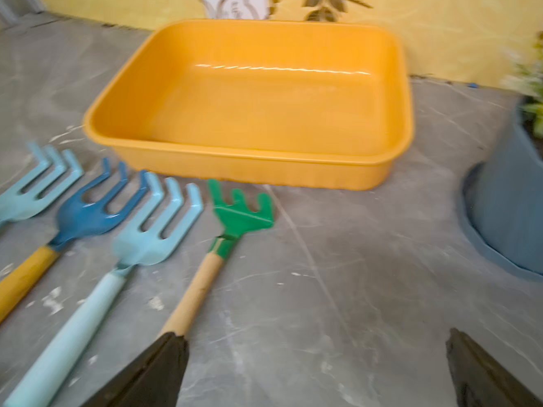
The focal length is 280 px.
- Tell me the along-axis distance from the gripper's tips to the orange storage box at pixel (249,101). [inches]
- Roughly 14.8 in ahead of the tips.
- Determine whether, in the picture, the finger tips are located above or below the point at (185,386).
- The finger tips appear above the point at (185,386) in the picture.
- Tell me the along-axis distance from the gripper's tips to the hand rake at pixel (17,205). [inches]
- Roughly 8.7 in ahead of the tips.
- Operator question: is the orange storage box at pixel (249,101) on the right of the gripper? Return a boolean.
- False
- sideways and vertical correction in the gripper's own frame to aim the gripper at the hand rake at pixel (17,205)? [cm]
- Move the gripper 34.7 cm to the left and 7.6 cm down.
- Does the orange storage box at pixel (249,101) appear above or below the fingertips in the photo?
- In the photo, the orange storage box at pixel (249,101) is above the fingertips.
